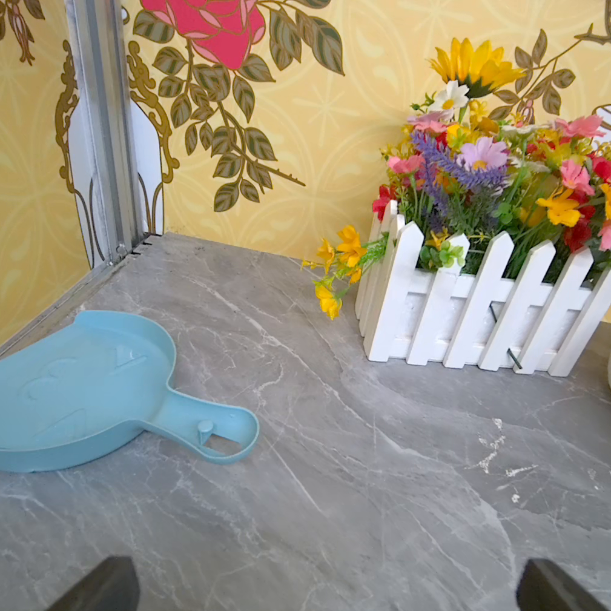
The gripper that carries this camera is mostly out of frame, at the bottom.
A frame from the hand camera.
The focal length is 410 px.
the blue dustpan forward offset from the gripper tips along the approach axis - 15.4 centimeters
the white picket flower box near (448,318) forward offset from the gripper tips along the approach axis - 26.1 centimeters
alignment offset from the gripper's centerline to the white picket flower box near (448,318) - right by 11.0 centimeters; down by 4.6 centimeters
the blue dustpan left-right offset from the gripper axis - left by 18.0 centimeters
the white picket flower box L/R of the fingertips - right
